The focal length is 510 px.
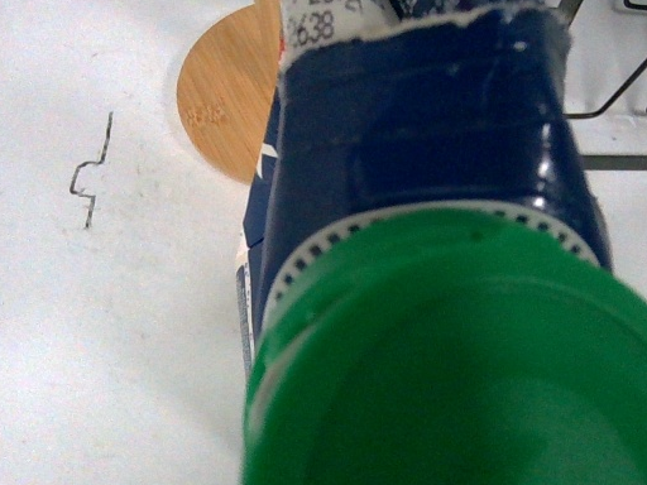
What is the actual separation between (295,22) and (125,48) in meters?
0.28

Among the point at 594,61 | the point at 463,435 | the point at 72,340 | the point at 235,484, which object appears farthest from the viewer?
the point at 594,61

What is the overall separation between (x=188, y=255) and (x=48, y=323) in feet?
0.24

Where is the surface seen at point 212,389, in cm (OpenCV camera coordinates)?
(-5.0, 6.6, 22.9)

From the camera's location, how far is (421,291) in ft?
0.21

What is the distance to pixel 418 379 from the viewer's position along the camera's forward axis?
62 mm

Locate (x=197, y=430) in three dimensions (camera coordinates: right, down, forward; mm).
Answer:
(-55, 82, 223)

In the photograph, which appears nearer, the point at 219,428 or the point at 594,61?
the point at 219,428

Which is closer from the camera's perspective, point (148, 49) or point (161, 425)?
point (161, 425)

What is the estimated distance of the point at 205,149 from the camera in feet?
0.86

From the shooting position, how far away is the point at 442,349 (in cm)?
6.2

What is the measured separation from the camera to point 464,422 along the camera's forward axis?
61 mm

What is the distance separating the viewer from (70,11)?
319 mm

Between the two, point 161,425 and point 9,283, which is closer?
point 161,425

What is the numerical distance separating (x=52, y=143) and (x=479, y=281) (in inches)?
11.22

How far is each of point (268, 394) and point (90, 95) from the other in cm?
28.3

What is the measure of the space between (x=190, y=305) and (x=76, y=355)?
0.06 meters

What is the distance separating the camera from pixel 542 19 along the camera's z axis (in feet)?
0.20

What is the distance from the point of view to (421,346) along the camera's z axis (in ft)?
0.21

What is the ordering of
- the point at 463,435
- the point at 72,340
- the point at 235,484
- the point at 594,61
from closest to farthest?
the point at 463,435, the point at 235,484, the point at 72,340, the point at 594,61

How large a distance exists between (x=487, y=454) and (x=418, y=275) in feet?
0.07

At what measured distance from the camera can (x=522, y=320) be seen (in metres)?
0.06

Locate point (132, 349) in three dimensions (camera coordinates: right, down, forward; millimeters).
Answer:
(-89, 50, 238)
